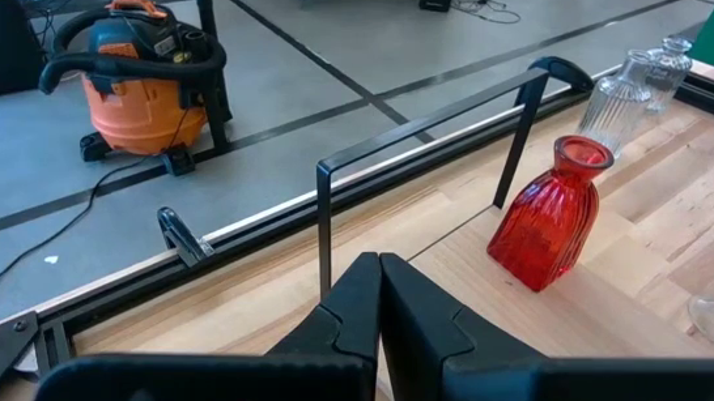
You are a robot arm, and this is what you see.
the spot at pixel (21, 278) depth (from camera): 1.37 m
depth of the spot at pixel (88, 170): 1.78 m
the spot at pixel (259, 1) observed depth: 3.44 m
farther target (the spot at pixel (183, 129), the spot at pixel (21, 105)): the spot at pixel (21, 105)
camera range to the spot at pixel (59, 180): 1.72 m
the spot at pixel (120, 98) depth: 1.57 m
the spot at pixel (21, 278) to the spot at pixel (259, 1) dist: 2.82 m
3D dist the spot at pixel (120, 98) to the spot at pixel (59, 180): 0.49 m
